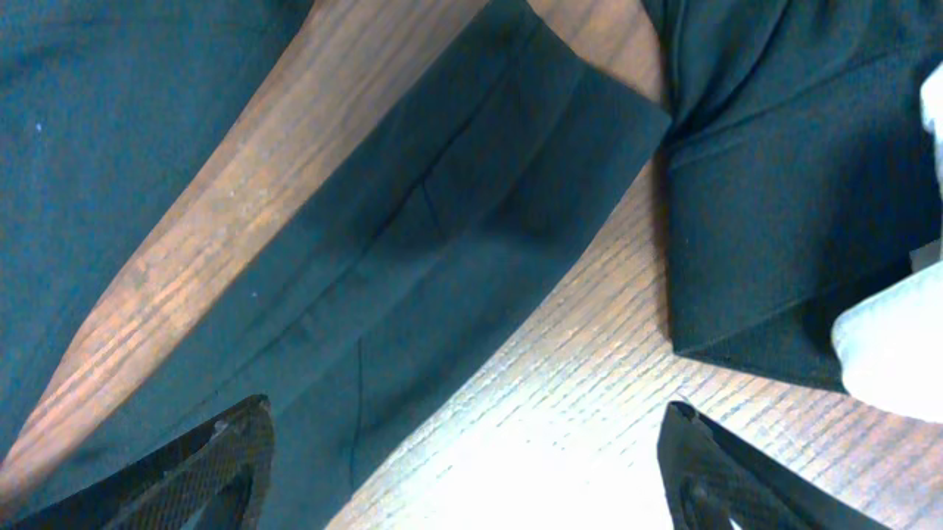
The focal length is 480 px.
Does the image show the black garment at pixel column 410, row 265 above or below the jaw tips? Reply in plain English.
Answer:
In the image, the black garment at pixel column 410, row 265 is above the jaw tips.
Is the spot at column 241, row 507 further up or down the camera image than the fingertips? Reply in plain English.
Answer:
In the camera image, the spot at column 241, row 507 appears further down.
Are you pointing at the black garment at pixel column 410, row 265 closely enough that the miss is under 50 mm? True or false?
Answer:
True
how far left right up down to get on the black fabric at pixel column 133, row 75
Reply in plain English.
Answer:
The offset is 148 mm left and 60 mm up.
